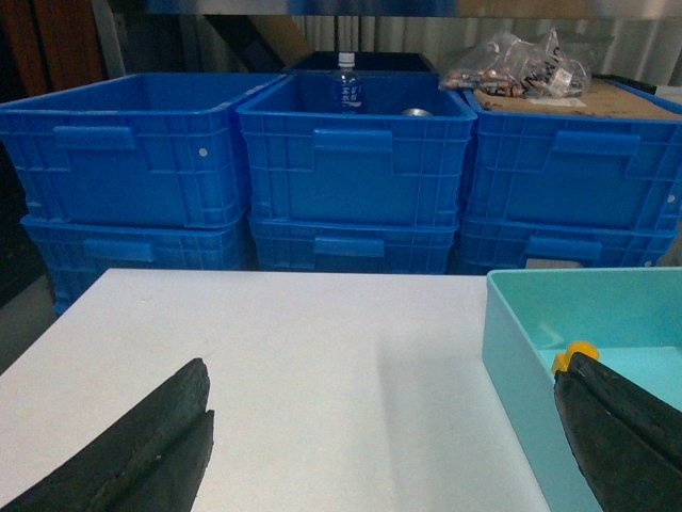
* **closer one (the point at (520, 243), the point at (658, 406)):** The point at (658, 406)
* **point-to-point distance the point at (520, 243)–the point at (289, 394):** 43.1 centimetres
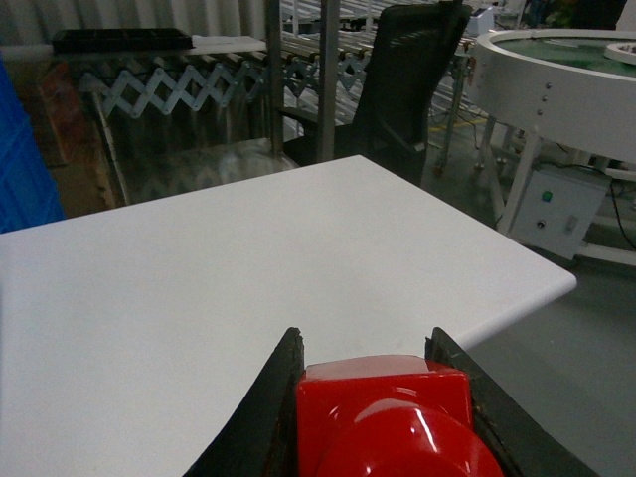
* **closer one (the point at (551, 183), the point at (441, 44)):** The point at (441, 44)
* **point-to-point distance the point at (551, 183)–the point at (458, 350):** 164.9 centimetres
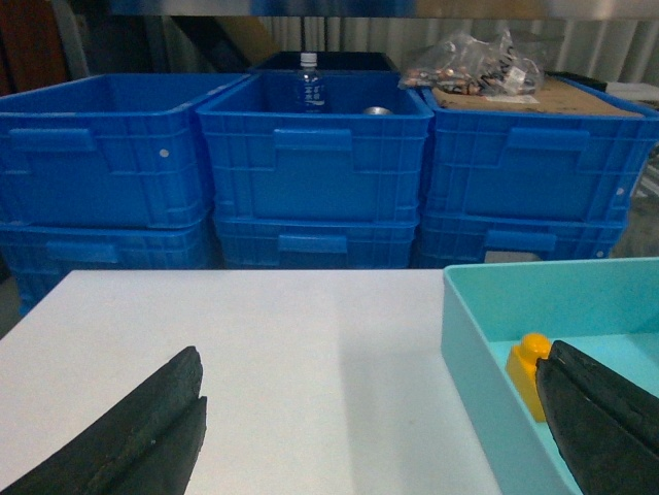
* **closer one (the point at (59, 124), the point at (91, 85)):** The point at (59, 124)
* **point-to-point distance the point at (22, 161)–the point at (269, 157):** 32.0 centimetres
